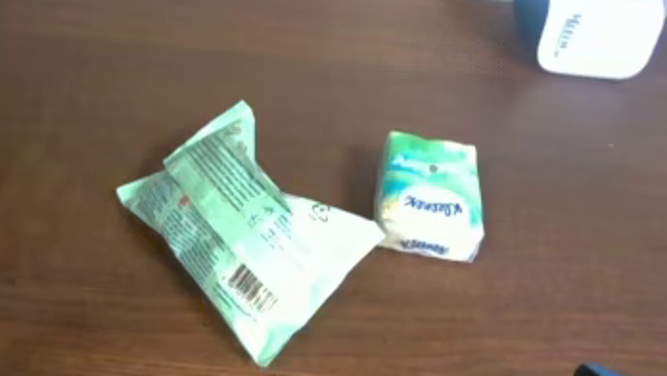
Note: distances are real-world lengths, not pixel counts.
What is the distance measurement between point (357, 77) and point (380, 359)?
0.813 feet

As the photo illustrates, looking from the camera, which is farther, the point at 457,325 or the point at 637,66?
the point at 637,66

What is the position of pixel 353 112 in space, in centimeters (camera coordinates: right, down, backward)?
(1.2, -5.2, -43.6)

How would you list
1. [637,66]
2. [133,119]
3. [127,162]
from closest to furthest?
[127,162] < [133,119] < [637,66]

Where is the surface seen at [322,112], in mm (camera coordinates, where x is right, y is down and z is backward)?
(-9, -52, -431)

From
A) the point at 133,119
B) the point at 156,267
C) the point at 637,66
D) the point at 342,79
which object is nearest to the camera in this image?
the point at 156,267

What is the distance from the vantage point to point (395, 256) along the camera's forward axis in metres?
0.337

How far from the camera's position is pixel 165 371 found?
0.261 m

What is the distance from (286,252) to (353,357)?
0.058 metres

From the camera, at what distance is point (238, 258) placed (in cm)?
27.3

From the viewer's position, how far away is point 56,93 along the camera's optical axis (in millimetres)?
401

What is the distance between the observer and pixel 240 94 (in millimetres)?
433

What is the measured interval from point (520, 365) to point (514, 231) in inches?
3.66

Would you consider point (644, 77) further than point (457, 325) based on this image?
Yes

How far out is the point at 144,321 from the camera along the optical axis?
0.277m

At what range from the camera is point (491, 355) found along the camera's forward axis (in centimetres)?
29.8

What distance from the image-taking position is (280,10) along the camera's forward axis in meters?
0.543

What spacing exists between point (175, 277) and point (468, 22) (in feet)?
1.281

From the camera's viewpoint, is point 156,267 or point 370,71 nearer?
point 156,267

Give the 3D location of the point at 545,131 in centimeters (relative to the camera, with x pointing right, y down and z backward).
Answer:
(14.6, -4.0, -45.4)

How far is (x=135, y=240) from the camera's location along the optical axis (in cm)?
31.4

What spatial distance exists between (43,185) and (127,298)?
98 mm

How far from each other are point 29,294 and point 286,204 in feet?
0.420
